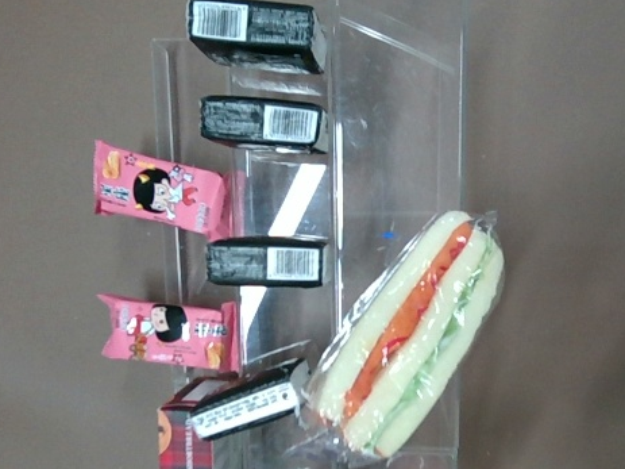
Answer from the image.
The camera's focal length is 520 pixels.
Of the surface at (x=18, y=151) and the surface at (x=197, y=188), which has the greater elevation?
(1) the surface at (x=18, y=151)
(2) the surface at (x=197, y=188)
2
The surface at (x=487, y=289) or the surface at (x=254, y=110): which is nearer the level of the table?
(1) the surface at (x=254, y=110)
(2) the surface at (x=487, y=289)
1
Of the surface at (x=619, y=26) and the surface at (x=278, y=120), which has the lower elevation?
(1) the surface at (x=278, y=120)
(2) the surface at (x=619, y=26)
2
